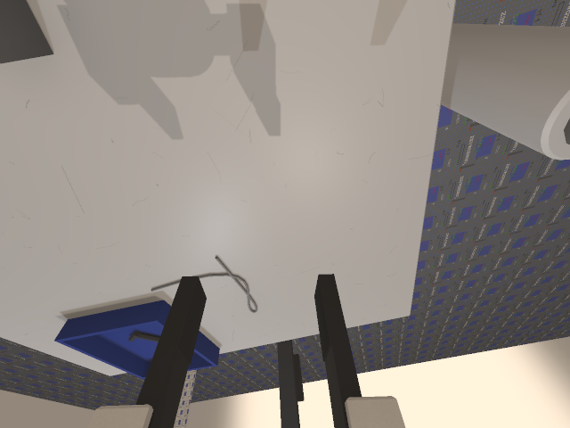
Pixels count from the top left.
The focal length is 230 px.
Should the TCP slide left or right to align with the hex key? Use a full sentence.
In the photo, the hex key is found to the left of the gripper.
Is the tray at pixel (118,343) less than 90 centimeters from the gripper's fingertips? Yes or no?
Yes
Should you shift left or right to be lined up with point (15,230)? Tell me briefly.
Point (15,230) is positioned to the gripper's left.
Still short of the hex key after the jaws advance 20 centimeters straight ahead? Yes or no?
No
